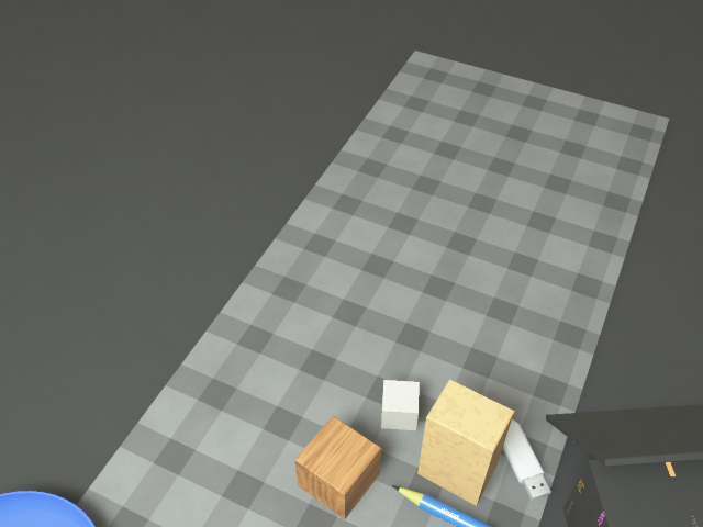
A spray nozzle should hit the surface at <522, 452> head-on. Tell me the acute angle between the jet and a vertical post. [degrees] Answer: ~0 degrees
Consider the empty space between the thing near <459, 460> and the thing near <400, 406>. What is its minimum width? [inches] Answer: ~0.6 inches
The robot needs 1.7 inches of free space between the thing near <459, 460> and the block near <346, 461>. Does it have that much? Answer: no
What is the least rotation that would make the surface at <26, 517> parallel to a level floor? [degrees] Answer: ~0 degrees
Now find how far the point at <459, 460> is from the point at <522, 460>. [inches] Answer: ~2.3 inches
